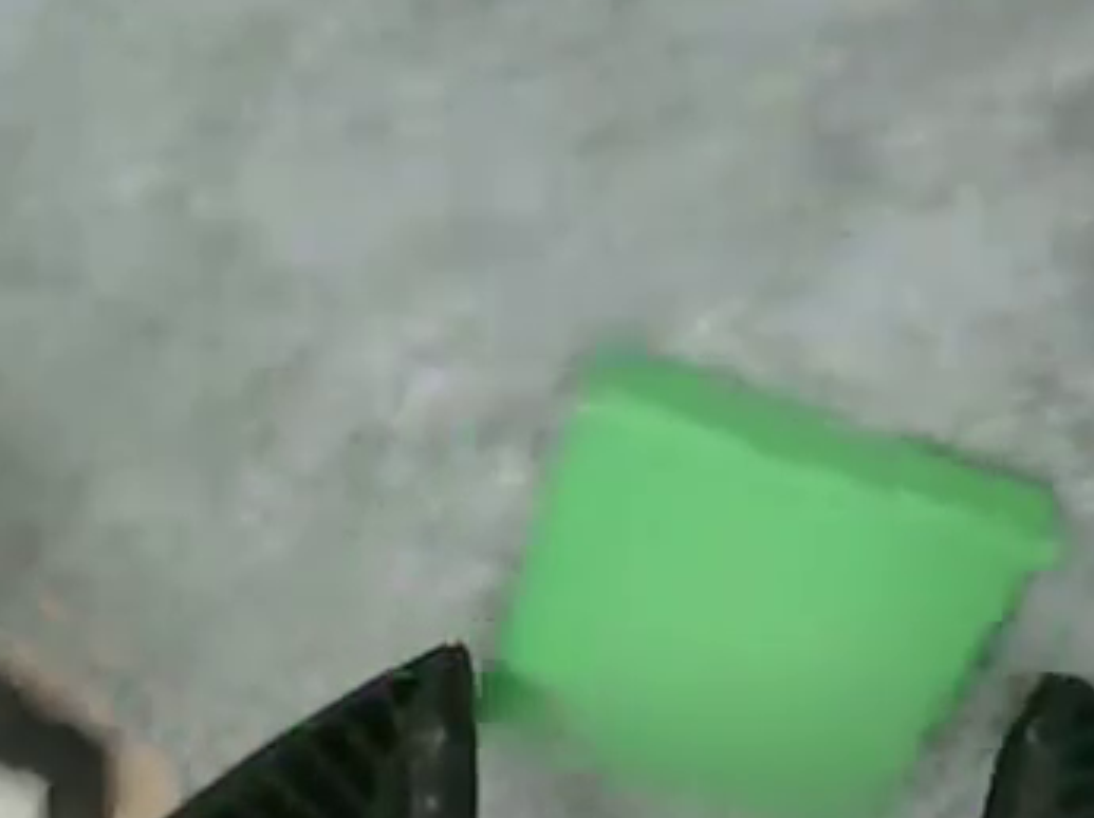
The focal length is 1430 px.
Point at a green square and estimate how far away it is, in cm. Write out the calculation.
Location: (768, 588)
Edge pixels: (535, 528), (967, 674)
Size in pixels = sqrt((967 - 535)^2 + (674 - 528)^2) = 456 px
Real size ≈ 3.8 cm
Depth = focal length * real size / size in pixels = 1430 * 3.8 / 456 = 11.9 cm
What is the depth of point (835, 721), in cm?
12.5
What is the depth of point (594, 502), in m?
0.119
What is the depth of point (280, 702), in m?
0.140
